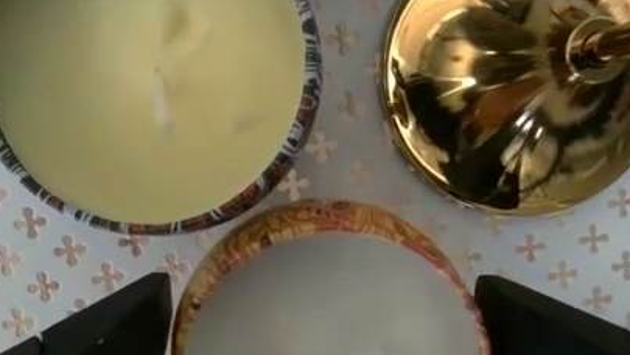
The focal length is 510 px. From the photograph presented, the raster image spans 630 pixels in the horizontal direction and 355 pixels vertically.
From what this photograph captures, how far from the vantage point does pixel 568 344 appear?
79mm

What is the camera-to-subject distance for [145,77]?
87 millimetres

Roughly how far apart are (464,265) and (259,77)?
0.073 metres

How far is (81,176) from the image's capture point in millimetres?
85

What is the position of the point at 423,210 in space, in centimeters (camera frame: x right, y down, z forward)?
(2.6, 0.8, 12.5)

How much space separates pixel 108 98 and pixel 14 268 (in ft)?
0.197

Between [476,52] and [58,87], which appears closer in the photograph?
[58,87]

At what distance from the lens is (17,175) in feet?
0.270

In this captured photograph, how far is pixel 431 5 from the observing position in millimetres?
113

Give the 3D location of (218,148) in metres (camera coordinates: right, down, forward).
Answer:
(-0.017, -0.005, 0.088)

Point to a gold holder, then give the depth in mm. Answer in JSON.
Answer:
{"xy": [526, 70], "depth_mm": 108}

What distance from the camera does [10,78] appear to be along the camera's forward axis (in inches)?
3.27

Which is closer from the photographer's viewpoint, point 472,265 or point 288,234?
point 288,234

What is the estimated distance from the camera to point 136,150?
0.086 m

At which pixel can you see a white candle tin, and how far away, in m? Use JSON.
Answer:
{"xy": [330, 337], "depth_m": 0.090}

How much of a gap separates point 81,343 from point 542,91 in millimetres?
98

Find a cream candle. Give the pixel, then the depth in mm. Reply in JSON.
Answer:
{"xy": [143, 63], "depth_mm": 87}

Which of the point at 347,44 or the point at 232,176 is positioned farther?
the point at 347,44

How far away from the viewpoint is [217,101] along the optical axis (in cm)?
8.8

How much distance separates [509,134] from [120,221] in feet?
0.269
